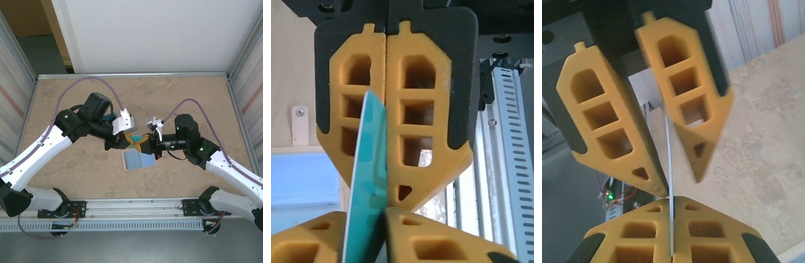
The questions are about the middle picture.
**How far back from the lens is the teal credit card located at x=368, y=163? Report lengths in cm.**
around 8 centimetres

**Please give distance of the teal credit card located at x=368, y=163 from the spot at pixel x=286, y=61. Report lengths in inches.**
around 15 inches

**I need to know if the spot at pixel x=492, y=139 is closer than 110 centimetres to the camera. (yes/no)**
yes

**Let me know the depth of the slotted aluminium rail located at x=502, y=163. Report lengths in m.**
around 0.43 metres

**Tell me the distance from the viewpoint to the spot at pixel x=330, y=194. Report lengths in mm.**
around 347 millimetres

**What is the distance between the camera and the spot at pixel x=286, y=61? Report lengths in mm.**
around 403 millimetres

